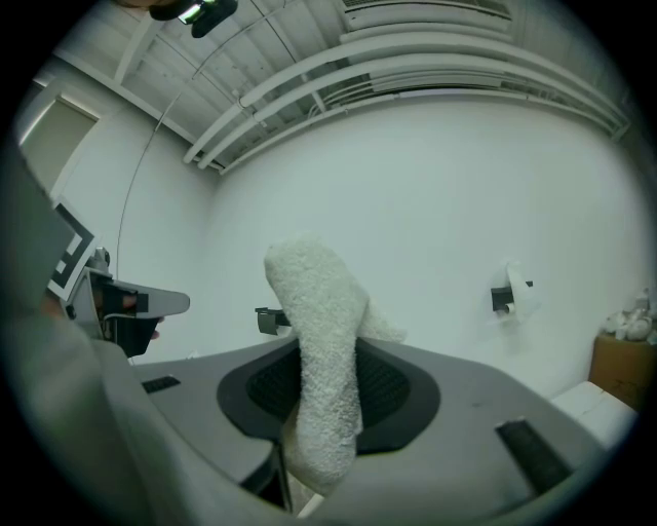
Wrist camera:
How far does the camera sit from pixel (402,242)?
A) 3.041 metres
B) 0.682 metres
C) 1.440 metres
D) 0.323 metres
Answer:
B)
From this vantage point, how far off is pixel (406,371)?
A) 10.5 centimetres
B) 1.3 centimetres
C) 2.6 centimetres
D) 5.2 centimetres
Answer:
D)
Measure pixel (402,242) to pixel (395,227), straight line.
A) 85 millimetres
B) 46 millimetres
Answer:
A)
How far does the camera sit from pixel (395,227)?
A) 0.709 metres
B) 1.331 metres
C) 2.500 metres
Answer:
A)
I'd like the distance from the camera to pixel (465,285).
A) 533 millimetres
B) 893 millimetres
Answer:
A)
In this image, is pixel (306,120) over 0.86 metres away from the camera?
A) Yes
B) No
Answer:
A)
